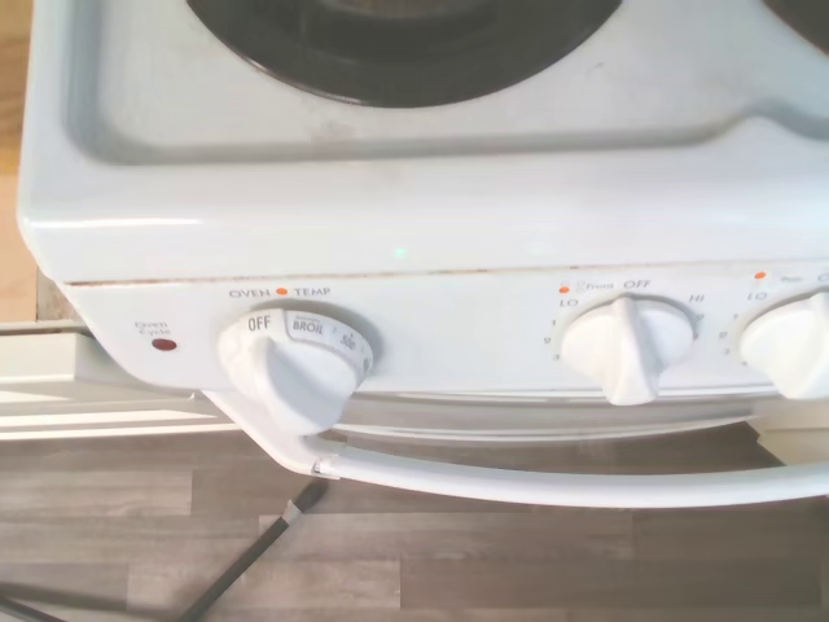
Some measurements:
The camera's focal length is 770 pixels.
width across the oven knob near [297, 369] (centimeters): 5
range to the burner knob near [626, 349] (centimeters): 29
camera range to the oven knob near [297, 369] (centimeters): 30
